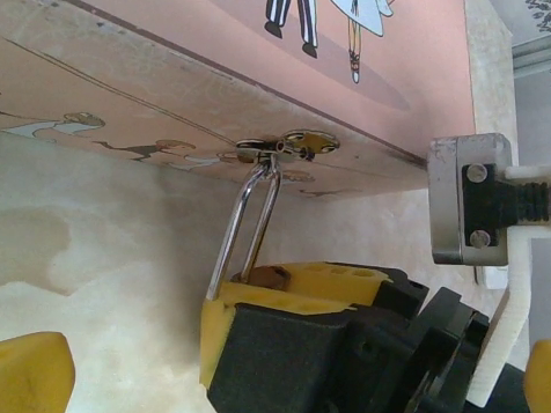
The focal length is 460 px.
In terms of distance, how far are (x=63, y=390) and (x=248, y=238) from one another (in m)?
0.13

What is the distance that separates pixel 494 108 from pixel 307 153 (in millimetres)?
480

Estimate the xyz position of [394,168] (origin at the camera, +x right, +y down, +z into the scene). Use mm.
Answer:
(47, -15, 178)

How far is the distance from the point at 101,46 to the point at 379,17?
107 millimetres

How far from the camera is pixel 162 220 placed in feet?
0.61

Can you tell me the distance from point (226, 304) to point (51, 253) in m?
0.06

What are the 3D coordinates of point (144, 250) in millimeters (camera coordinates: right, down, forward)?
(-51, 17, 179)

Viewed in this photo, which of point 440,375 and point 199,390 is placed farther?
point 199,390

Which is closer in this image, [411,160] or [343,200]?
[411,160]

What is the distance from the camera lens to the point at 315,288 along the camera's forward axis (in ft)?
0.64

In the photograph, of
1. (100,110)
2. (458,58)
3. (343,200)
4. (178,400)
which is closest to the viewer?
(100,110)

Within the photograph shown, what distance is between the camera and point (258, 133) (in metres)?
0.14

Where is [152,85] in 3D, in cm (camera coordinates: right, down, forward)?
(-2.9, -2.9, 10.8)

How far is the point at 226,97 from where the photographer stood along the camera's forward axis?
11.4cm

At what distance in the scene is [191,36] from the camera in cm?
9.7

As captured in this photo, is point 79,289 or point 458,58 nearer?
point 79,289

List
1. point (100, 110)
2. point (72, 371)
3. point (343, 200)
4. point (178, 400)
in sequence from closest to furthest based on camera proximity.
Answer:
point (72, 371) → point (100, 110) → point (178, 400) → point (343, 200)

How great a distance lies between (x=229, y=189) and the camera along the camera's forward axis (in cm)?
21.4

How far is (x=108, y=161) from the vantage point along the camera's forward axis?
0.17 metres

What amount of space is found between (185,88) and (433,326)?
0.11 m

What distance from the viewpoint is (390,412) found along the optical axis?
0.423ft

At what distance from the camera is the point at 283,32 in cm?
11.9

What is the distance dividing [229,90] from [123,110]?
33mm
